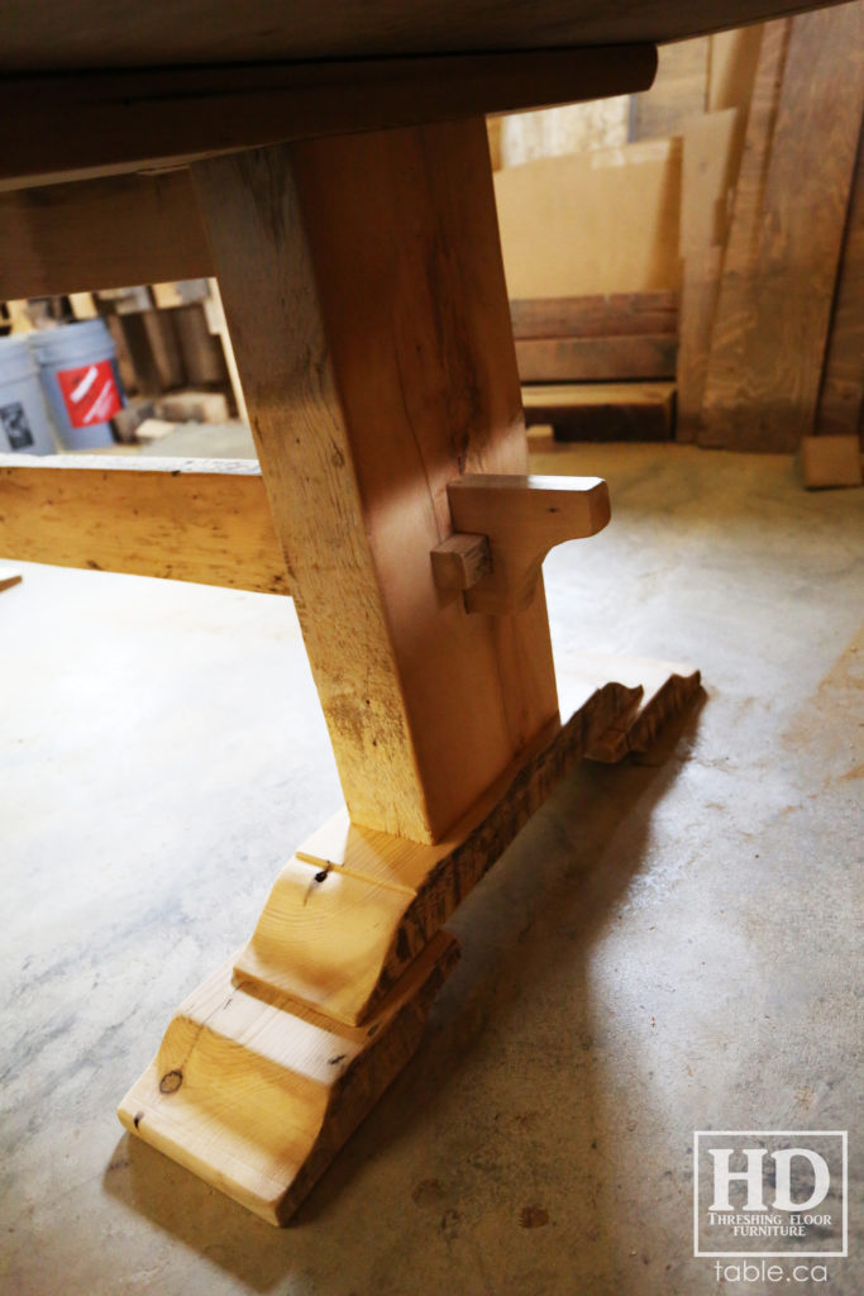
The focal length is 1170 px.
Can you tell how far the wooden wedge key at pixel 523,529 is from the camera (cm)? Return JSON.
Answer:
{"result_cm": 84}
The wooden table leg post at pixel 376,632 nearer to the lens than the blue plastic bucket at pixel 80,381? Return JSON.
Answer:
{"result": true}
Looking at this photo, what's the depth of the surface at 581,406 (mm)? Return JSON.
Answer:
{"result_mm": 2271}
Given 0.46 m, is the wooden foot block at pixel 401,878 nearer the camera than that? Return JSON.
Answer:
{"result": false}
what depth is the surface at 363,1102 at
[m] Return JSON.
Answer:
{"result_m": 0.85}
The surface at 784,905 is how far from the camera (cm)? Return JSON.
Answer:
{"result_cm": 98}
